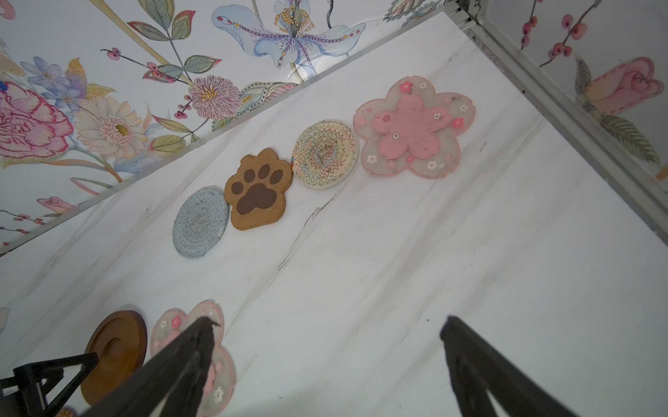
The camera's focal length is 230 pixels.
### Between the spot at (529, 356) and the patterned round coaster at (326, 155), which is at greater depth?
the patterned round coaster at (326, 155)

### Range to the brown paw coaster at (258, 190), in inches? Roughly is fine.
around 14 in

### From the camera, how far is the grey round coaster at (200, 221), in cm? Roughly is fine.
around 38 cm

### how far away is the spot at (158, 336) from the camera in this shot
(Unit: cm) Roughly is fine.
around 33 cm

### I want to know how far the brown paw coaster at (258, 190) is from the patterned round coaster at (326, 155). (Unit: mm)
around 115 mm

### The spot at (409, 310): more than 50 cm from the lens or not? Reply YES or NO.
NO

